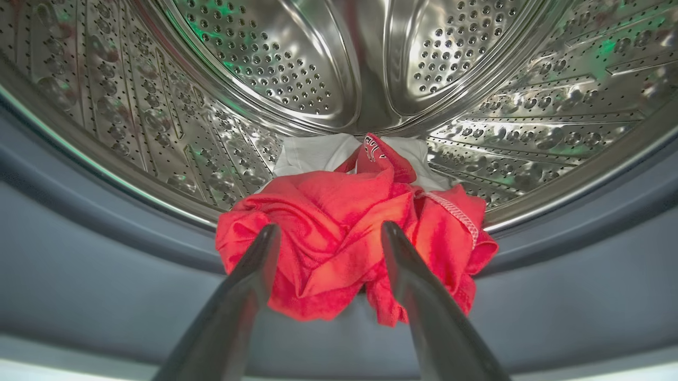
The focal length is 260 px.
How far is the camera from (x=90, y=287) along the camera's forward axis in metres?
0.118

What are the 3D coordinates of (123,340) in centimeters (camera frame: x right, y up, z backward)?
(-10.1, -6.3, -11.5)

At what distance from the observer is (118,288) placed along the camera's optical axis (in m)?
0.125

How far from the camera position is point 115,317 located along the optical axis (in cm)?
11.8

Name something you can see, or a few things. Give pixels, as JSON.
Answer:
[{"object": "clothes", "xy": [322, 201]}]

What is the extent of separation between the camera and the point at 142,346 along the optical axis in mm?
118

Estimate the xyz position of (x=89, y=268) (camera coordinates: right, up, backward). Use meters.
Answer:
(-0.123, -0.032, -0.122)

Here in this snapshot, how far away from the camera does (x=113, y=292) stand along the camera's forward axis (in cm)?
12.3

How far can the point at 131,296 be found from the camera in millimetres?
126

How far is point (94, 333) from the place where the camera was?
0.363 feet

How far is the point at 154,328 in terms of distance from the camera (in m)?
0.124

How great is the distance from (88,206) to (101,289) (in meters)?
0.051
